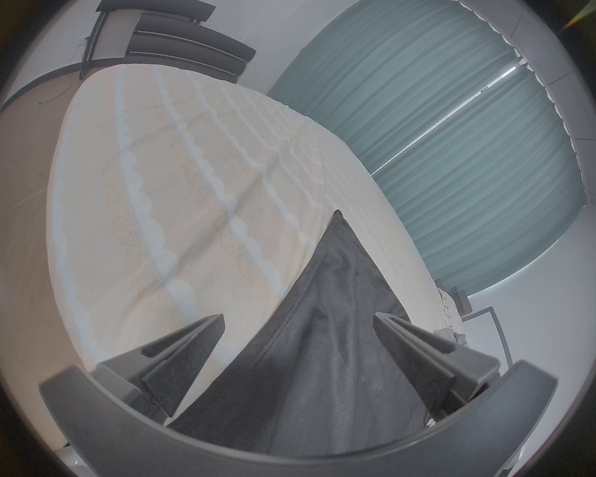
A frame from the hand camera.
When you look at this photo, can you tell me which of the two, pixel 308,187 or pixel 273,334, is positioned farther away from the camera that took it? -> Of pixel 308,187 and pixel 273,334, the more distant from the viewpoint is pixel 308,187.
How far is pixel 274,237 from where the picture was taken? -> Pixel 274,237 lies at roughly 0.180 metres from the camera.
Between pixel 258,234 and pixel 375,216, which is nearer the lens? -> Pixel 375,216 and pixel 258,234 differ in depth, and the closer of them is pixel 258,234.
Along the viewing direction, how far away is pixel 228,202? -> The camera is separated from pixel 228,202 by 0.157 metres.
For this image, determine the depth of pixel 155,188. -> The camera sees pixel 155,188 at a depth of 0.110 metres.
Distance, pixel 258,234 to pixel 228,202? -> The segment joining pixel 258,234 and pixel 228,202 has a length of 0.046 metres.
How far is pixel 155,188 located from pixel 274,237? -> From pixel 155,188 to pixel 274,237 it is 0.128 metres.
